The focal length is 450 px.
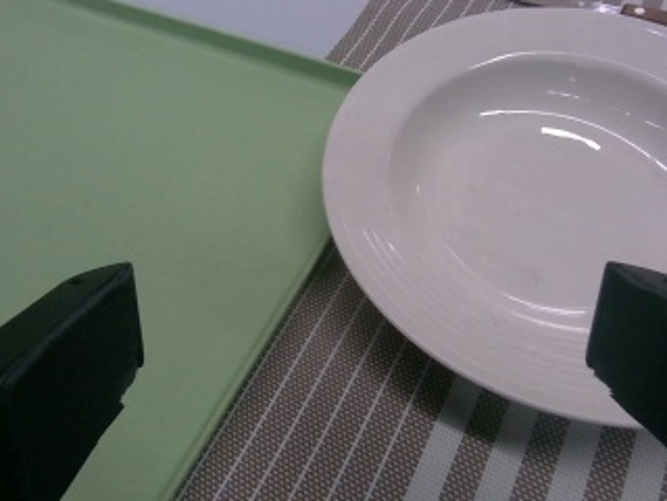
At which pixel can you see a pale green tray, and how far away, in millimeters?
(57, 178), 256 millimeters

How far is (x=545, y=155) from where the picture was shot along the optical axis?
23.4 cm

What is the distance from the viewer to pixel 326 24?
1.022ft

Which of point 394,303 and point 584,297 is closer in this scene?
point 394,303

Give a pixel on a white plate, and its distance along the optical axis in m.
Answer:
(563, 188), 0.224 m

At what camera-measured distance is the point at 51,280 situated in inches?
8.77

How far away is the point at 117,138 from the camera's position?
26.8cm

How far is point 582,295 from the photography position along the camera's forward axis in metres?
0.20

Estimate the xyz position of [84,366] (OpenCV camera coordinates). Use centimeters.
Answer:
(-3.9, 1.8, 7.0)

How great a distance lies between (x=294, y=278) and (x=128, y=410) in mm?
93

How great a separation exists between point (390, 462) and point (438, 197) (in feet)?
0.40

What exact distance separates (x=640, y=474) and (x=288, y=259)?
0.545ft

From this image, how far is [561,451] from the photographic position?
0.578 feet

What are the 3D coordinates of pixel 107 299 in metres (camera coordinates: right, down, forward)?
(-0.039, 0.008, 0.077)

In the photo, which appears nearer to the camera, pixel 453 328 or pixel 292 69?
pixel 453 328

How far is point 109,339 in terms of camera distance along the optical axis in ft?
0.25

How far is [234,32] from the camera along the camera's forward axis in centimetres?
31.6

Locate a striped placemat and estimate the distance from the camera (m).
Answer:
(349, 416), 0.186 m

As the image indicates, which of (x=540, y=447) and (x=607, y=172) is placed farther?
(x=607, y=172)

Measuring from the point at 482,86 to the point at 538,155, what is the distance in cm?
4.7
